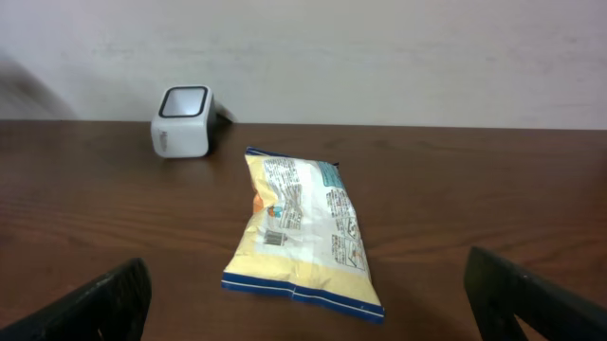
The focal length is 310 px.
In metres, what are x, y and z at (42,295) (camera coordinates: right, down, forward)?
(-0.239, 0.117, 0.282)

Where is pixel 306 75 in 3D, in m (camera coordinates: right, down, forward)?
(0.011, -0.173, 0.565)

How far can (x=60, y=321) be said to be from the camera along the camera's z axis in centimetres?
6.0

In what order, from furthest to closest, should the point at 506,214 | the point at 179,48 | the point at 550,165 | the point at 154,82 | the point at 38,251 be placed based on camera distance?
the point at 154,82
the point at 179,48
the point at 550,165
the point at 506,214
the point at 38,251

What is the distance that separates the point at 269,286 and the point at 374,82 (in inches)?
17.28

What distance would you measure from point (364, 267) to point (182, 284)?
0.170m

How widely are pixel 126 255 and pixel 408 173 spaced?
372mm

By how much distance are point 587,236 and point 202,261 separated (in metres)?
0.413

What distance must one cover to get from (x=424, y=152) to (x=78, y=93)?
0.680 meters

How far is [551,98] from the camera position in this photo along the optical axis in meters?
0.549

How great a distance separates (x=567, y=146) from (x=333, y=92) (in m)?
0.409

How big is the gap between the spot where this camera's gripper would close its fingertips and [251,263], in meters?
0.155

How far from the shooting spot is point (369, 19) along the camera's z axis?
508 millimetres

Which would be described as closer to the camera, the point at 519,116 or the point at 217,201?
the point at 217,201

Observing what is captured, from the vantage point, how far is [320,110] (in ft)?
1.963

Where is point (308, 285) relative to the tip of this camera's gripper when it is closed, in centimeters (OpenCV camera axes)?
(0.6, 5.6, 14.4)

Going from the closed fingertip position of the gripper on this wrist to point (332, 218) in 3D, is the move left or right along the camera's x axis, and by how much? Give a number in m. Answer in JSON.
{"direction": "right", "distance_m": 0.031}

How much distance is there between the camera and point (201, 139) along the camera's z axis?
485 mm

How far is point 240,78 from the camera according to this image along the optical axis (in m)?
0.578

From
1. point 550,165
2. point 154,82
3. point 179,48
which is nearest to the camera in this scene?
point 550,165

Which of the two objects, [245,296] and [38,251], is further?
[38,251]

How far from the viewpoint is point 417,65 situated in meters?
0.540

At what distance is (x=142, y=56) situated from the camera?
57.2 centimetres

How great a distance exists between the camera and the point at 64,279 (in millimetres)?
297

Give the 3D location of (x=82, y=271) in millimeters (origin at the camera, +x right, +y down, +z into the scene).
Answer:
(-219, 103, 305)

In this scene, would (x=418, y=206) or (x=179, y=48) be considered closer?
(x=418, y=206)

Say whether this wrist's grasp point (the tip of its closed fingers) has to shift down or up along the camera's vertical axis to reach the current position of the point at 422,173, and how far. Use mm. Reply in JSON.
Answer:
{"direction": "up", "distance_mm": 28}
